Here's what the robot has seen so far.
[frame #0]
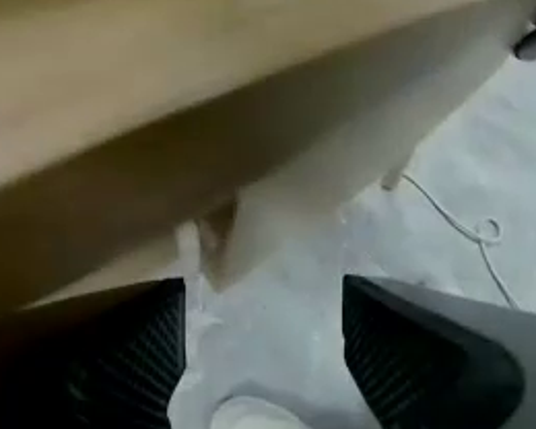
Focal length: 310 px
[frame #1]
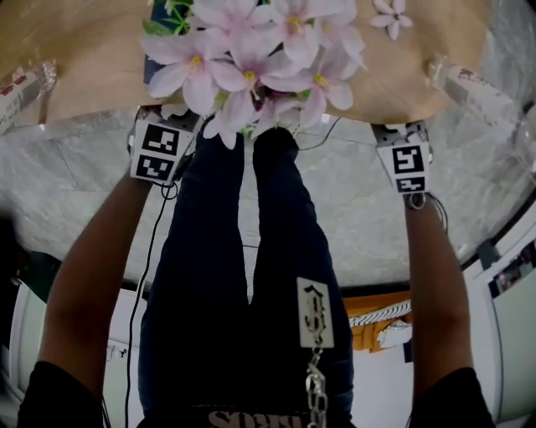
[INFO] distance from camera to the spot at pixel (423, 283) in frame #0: 53 cm
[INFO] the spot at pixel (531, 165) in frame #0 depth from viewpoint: 72 cm
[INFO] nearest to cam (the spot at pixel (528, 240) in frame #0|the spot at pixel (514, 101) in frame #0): The spot at pixel (528, 240) in frame #0
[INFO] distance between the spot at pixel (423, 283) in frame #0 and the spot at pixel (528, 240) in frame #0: 32 cm
